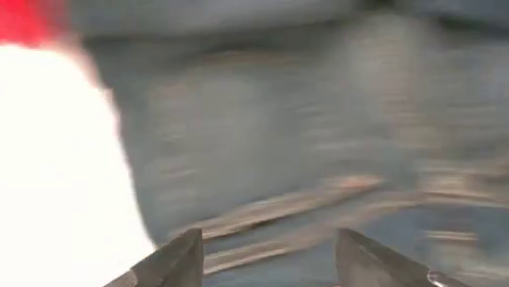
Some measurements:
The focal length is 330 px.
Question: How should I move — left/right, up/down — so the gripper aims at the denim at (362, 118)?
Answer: right by 3.7 inches / up by 0.6 inches

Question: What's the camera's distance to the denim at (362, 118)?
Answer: approximately 11.0 inches

